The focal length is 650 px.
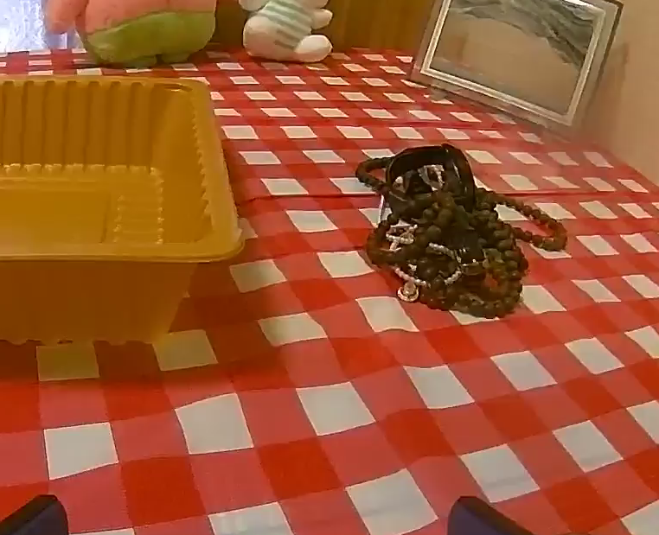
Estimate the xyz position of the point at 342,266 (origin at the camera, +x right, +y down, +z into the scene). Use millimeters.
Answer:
(8, -1, 379)

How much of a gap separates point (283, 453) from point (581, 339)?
0.658 ft

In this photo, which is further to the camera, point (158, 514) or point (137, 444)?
point (137, 444)

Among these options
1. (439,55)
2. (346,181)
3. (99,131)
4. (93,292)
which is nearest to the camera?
(93,292)

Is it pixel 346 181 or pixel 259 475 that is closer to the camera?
pixel 259 475

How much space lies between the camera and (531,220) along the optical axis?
0.488 m

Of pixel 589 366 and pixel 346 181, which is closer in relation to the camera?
pixel 589 366

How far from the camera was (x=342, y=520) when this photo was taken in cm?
22.5

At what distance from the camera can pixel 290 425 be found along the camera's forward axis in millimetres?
263

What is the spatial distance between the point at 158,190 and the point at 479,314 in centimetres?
22.8

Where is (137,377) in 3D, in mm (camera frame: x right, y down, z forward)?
(-84, 47, 272)

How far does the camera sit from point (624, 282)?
0.428 m

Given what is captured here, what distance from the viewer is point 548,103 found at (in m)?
0.680

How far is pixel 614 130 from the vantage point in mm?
702

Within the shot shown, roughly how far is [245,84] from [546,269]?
40.1 cm

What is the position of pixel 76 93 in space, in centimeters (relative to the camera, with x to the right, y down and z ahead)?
(-17.8, -13.0, 43.0)

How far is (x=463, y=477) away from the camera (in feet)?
0.822

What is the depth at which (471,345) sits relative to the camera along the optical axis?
0.332m

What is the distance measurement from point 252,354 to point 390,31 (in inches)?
29.00

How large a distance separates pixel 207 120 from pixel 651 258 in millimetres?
353

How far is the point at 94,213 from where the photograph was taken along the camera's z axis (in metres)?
0.392

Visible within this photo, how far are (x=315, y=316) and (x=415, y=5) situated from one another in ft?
2.351

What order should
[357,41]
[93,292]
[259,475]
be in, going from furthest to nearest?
[357,41] → [93,292] → [259,475]
